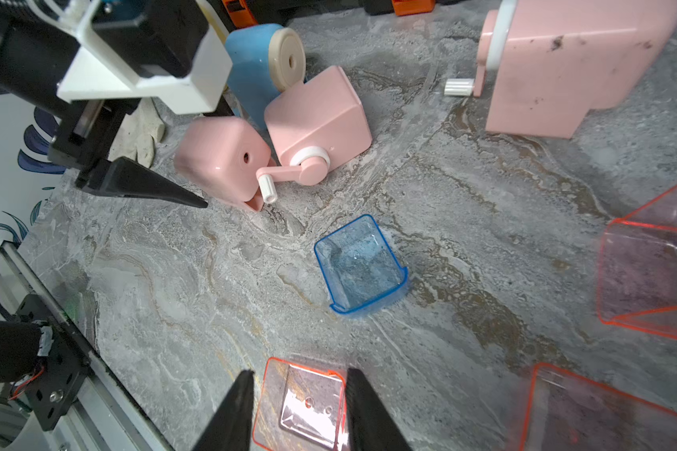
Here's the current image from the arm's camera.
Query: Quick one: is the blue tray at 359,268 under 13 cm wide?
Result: Yes
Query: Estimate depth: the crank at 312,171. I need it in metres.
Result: 0.225 m
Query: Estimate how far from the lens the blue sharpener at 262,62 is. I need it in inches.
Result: 9.0 in
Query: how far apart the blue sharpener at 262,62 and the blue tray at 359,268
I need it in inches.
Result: 7.2 in
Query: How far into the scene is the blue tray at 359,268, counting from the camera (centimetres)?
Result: 21.3 cm
